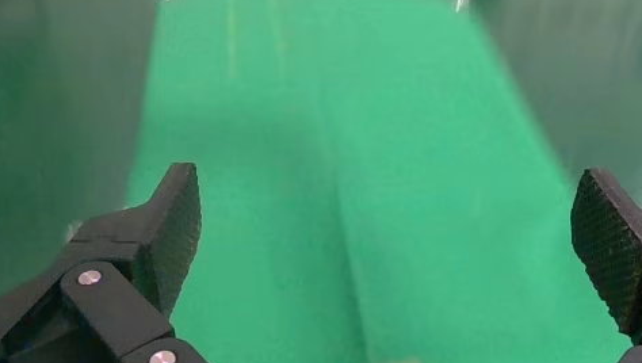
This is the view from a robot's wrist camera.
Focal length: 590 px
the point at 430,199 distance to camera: 0.707 metres.
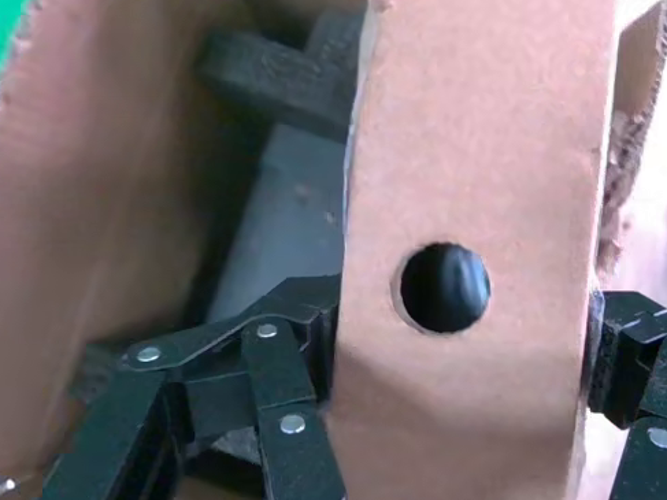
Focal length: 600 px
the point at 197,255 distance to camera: 0.551 metres.
